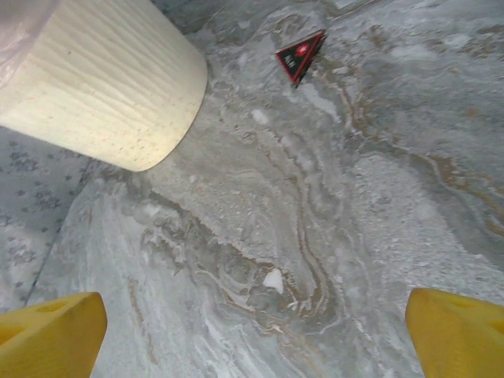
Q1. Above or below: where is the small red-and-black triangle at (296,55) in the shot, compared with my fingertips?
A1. In the shot, the small red-and-black triangle at (296,55) is above the fingertips.

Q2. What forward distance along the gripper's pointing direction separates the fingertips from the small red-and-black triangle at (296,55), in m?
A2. 0.288m ahead.

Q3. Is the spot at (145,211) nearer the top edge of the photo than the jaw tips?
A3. Yes.

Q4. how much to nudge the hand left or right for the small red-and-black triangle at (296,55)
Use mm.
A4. My estimate is 47mm to the right.

